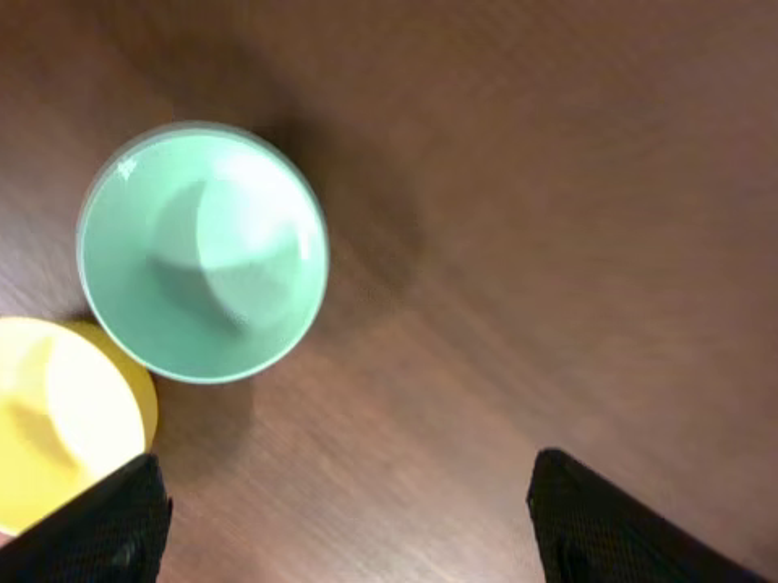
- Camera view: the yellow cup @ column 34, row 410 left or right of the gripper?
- left
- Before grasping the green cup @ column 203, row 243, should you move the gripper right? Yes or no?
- no
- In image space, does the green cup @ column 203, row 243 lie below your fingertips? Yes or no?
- no
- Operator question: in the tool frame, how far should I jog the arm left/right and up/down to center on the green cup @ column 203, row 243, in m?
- 0.085m to the left / 0.033m down
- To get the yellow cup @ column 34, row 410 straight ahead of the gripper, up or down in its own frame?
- down
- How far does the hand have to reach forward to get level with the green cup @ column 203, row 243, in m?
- around 0.207m
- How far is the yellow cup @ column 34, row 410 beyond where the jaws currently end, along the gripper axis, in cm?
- around 18.1cm
